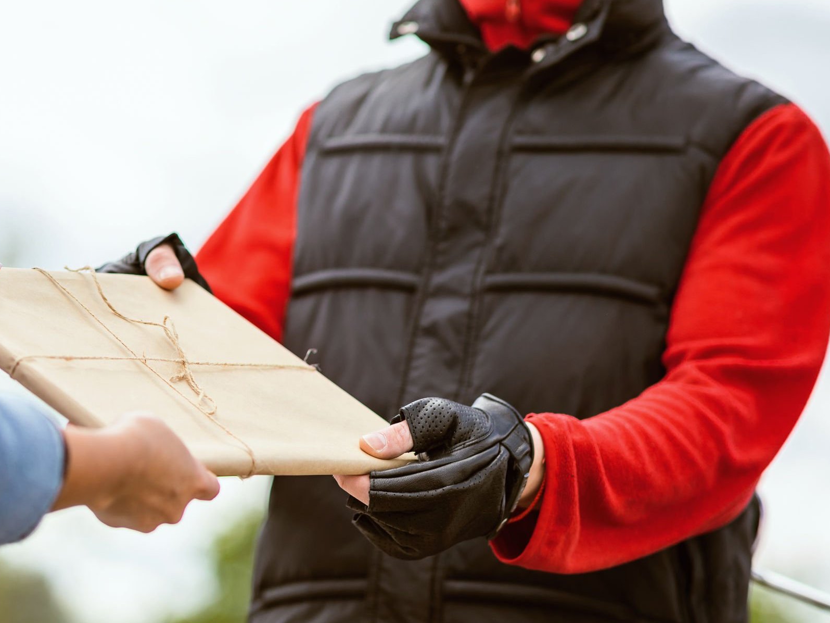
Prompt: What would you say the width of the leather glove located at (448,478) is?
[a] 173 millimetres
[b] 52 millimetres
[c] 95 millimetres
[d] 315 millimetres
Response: c

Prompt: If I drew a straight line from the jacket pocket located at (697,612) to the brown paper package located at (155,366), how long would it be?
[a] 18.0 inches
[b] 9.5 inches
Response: a

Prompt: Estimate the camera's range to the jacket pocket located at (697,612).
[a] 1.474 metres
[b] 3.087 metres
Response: a

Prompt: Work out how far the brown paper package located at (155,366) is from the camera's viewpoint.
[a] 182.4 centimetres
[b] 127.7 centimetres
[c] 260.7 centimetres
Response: b

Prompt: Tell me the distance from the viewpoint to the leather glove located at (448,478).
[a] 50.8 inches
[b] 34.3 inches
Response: a

